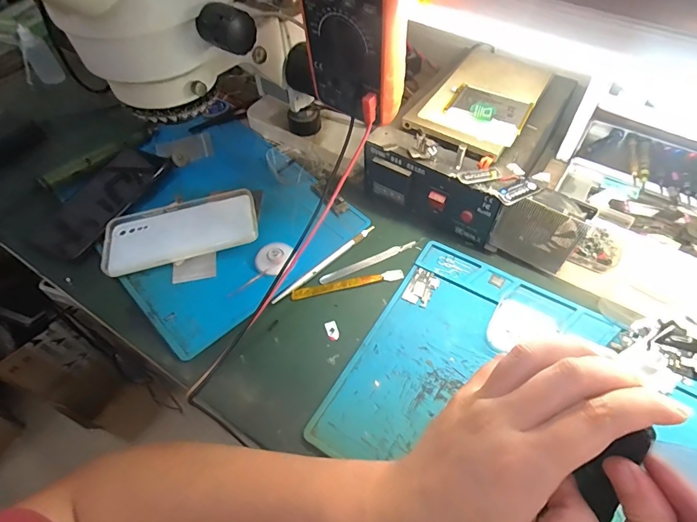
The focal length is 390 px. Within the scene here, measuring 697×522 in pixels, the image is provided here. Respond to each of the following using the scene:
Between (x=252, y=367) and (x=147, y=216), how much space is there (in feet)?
0.753

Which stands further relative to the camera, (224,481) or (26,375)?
(26,375)

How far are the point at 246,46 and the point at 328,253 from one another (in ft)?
0.700

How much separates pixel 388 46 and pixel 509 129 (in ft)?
0.566

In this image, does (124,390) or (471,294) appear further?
(124,390)

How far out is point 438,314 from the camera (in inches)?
15.50

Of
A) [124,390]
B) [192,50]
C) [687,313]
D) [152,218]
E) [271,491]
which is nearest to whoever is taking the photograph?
[271,491]

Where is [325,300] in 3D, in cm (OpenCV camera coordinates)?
(-2.3, 4.1, 41.4)

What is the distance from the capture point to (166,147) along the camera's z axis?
571 mm

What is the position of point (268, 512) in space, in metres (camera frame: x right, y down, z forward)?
(-0.045, 0.143, 0.227)

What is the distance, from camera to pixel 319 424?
33.8cm

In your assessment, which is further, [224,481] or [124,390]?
[124,390]

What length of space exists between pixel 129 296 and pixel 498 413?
38.7 centimetres

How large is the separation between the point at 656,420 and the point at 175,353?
36.9 centimetres

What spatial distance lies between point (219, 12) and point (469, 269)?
12.85 inches

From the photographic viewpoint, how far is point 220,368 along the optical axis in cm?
37.7

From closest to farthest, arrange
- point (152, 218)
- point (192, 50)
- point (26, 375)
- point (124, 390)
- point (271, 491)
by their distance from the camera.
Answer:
point (271, 491), point (192, 50), point (152, 218), point (124, 390), point (26, 375)

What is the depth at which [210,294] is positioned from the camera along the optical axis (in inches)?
16.59

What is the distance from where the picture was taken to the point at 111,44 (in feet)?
1.001

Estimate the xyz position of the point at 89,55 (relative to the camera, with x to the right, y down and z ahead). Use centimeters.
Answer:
(-19.4, -15.6, 30.9)

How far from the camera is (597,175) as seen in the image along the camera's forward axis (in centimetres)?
50.8

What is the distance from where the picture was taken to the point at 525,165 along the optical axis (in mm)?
406

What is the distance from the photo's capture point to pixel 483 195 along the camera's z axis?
1.262 feet
